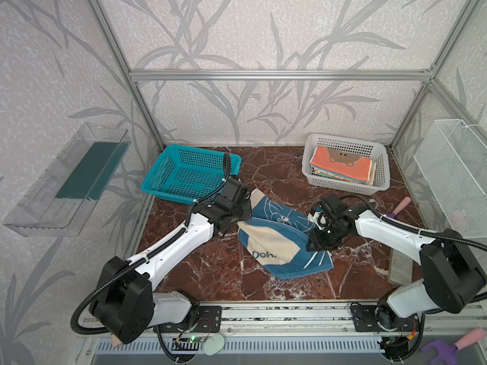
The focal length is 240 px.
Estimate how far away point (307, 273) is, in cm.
84.4
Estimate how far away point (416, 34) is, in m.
0.88
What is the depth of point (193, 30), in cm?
86.4
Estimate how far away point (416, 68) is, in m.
0.97
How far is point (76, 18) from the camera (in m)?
0.73
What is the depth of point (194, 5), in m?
0.81
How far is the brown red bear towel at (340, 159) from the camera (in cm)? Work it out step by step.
Edge pixels: (310, 149), (371, 169)
True span ≈ 27.9 cm
Span in pixels = √((371 - 310)² + (169 - 149)²) = 64 px
Distance = focal length · true span / span in pixels = 240 · 27.9 / 64 = 104.6 cm
